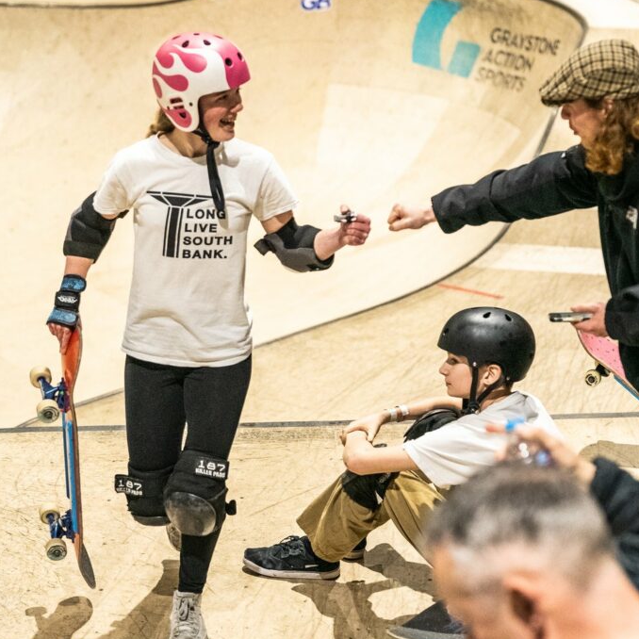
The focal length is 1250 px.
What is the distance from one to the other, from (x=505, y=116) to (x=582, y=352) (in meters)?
4.40

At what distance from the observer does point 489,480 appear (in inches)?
74.0

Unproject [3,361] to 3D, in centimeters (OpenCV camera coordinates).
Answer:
(-229, 30, 894)

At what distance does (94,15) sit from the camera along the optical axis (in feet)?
44.7

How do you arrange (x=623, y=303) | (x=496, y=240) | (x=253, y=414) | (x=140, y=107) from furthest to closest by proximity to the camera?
(x=140, y=107) → (x=496, y=240) → (x=253, y=414) → (x=623, y=303)

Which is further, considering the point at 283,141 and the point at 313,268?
the point at 283,141

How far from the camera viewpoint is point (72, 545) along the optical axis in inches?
212

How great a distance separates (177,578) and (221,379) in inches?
40.8

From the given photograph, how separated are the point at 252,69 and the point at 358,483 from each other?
30.4ft

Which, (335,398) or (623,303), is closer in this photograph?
(623,303)

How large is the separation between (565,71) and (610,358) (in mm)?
1803

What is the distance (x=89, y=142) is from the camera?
41.4 feet

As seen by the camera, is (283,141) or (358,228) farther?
(283,141)

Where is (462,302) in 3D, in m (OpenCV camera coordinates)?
(0.92, -0.11, 8.09)

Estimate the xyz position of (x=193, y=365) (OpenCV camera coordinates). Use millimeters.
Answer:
(-459, 167, 4535)

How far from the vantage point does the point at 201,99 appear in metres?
4.41

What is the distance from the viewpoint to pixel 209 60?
4.42 metres

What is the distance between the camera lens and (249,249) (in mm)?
11212

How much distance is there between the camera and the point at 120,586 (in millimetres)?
5030

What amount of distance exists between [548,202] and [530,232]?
14.3 feet

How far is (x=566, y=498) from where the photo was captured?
6.02 ft

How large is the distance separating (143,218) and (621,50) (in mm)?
1756

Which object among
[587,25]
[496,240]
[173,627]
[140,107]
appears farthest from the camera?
[140,107]
